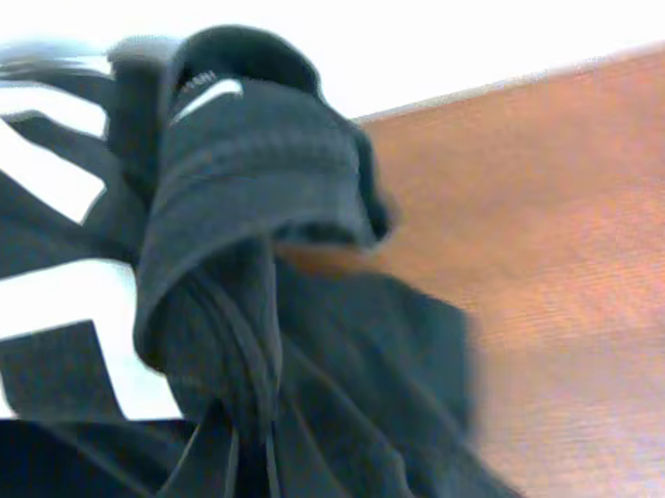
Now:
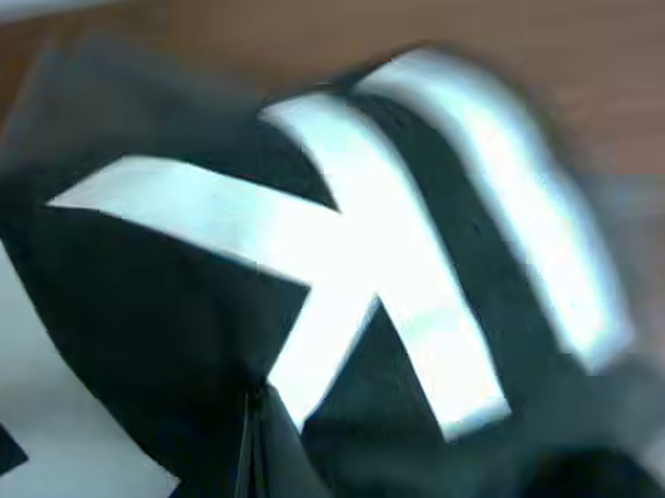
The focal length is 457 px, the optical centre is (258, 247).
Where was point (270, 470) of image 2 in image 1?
on the gripper
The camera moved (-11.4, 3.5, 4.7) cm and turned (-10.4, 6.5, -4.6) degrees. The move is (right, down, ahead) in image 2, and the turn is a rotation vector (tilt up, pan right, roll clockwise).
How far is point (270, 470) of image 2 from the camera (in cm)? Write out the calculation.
Same point in image 1: it moves with the camera, so can't triangulate
Depth by eye ≈ 6.1 cm
